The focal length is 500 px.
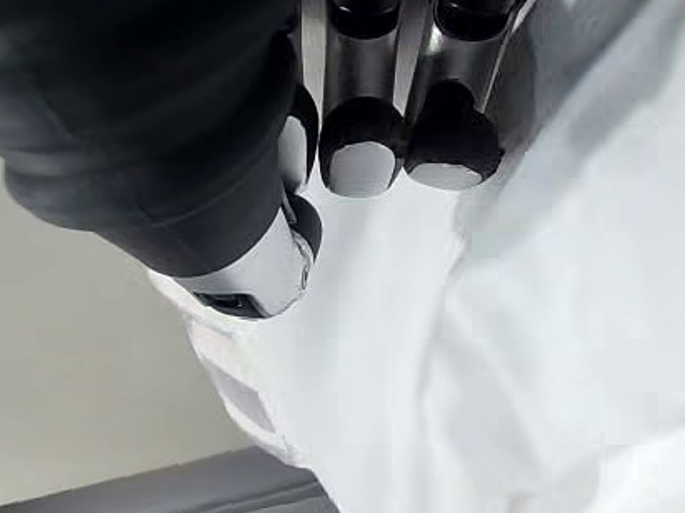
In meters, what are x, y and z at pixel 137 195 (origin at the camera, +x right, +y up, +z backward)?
(-0.026, 0.008, -0.061)

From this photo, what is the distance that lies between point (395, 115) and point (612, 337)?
9.6 cm

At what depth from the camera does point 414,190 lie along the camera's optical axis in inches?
6.27

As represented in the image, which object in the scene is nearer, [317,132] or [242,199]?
[242,199]

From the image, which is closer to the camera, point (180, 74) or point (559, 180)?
point (180, 74)

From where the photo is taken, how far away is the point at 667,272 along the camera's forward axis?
0.147 metres

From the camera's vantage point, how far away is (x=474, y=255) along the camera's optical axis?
0.161m

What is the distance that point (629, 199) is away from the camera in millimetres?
138

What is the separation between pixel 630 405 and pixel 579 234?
0.203 feet

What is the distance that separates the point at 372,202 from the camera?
0.559 feet

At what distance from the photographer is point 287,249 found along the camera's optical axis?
0.347 feet

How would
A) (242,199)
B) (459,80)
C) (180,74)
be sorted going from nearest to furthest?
1. (180,74)
2. (242,199)
3. (459,80)

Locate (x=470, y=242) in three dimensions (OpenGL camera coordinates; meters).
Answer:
(0.038, 0.005, -0.159)

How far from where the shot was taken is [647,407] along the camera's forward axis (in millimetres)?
169

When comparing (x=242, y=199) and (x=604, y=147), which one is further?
(x=604, y=147)

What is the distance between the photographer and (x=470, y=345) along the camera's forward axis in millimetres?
185

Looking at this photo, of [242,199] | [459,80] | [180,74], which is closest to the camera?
[180,74]

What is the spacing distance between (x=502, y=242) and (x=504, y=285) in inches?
0.62

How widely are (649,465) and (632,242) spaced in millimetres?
85

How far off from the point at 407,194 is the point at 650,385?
8.9 centimetres

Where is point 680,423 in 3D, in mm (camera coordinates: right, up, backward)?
(100, -50, -169)

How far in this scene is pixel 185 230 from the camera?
7.2 cm

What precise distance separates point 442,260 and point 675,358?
0.220 feet
